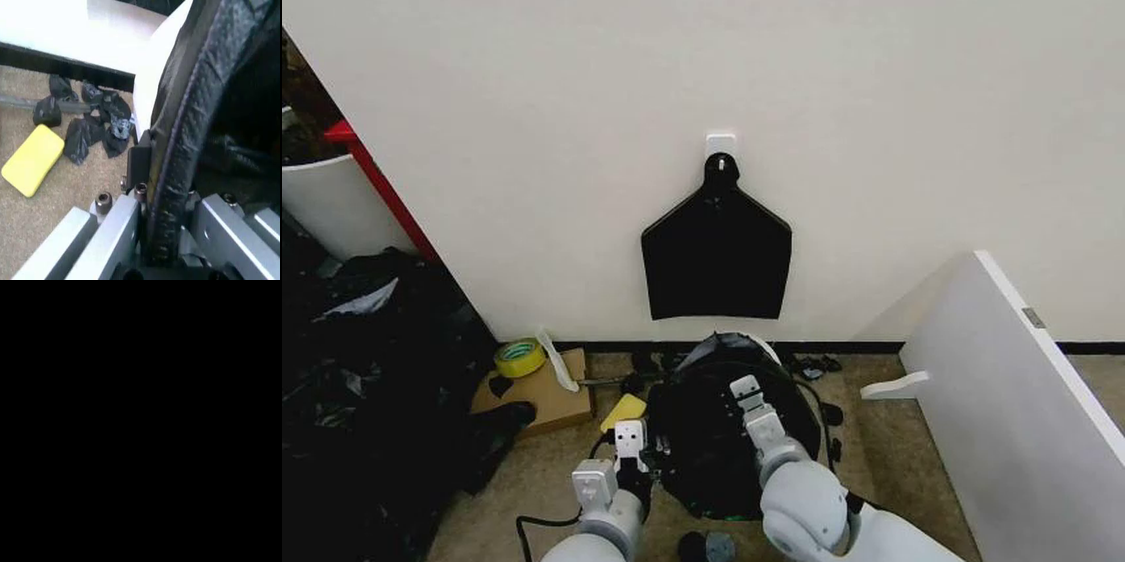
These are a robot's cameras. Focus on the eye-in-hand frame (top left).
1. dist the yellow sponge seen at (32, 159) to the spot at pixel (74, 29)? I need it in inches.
approx. 9.4 in
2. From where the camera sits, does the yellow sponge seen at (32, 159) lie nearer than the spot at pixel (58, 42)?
yes
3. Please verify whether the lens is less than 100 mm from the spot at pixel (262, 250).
yes
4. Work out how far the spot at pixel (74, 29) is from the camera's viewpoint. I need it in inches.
approx. 17.1 in
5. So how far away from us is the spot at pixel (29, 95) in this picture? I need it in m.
approx. 0.469 m
